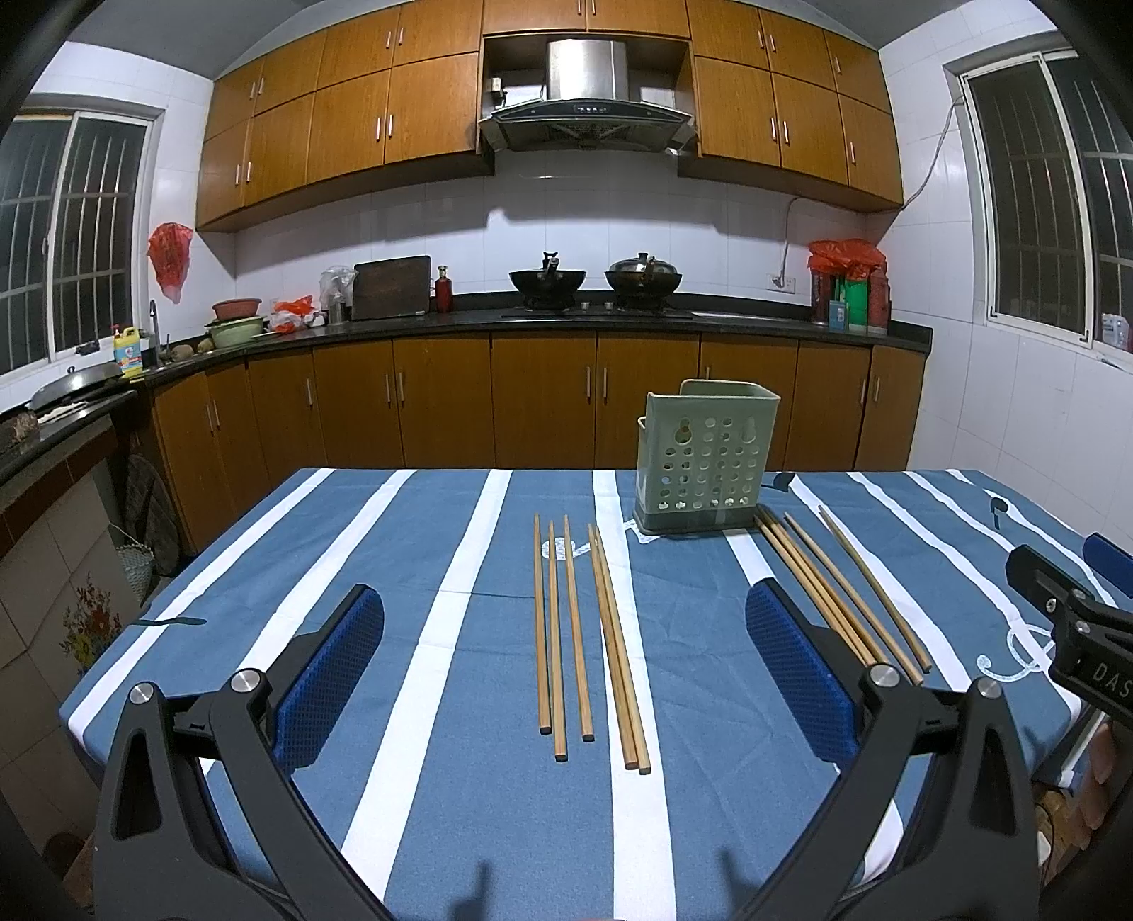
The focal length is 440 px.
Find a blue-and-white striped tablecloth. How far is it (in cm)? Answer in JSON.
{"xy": [397, 567], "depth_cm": 37.2}
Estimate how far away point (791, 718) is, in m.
0.212
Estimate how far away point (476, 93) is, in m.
1.321
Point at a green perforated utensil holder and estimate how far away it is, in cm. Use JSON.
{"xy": [702, 461], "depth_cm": 40.8}
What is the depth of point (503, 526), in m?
0.447
